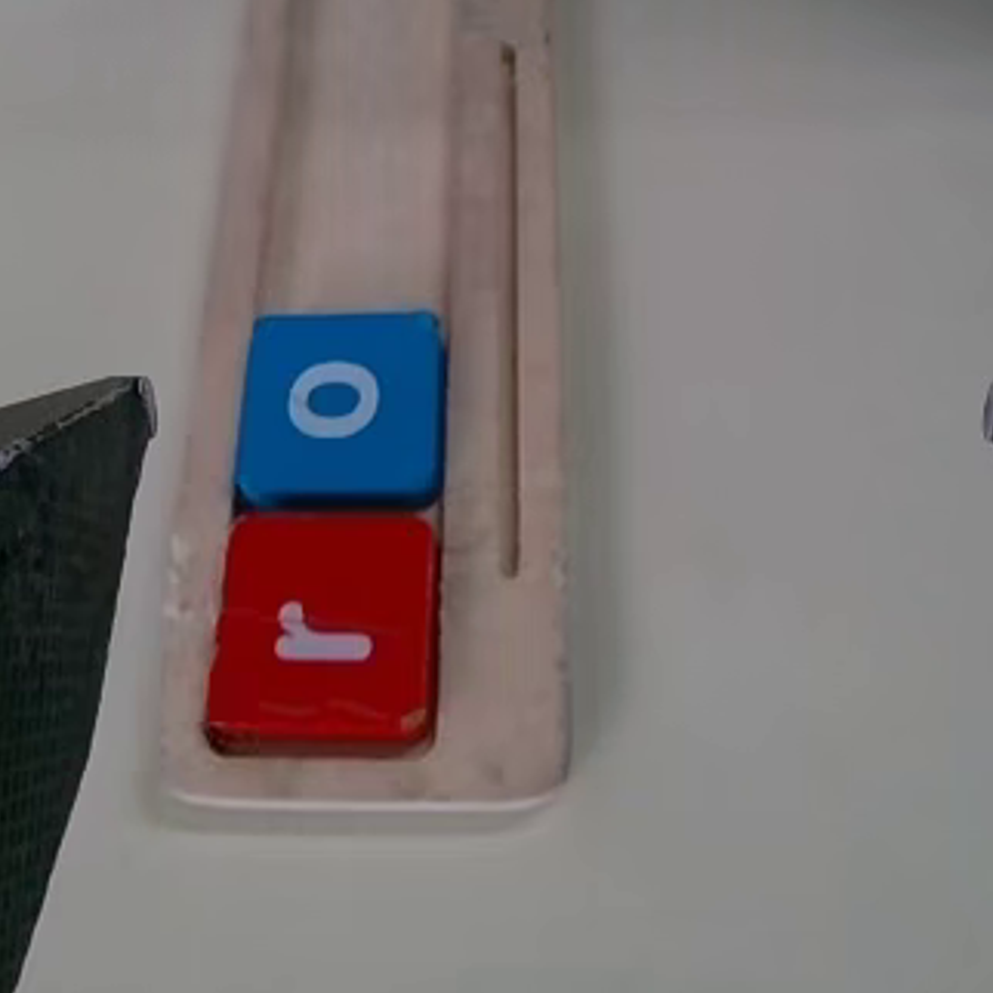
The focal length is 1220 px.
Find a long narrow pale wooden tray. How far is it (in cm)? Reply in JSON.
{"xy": [390, 164], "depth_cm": 22.5}
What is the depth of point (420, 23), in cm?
24.3
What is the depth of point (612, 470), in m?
0.195
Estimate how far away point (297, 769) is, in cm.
16.9
